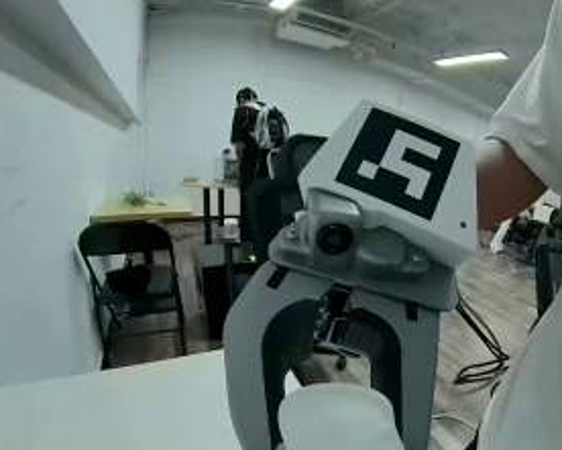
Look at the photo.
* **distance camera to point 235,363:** 0.12m.
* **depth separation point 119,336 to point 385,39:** 2.60m.
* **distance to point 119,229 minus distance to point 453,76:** -3.59m.
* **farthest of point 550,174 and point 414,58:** Point 414,58.
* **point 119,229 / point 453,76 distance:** 5.86m.
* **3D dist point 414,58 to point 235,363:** 5.86m.
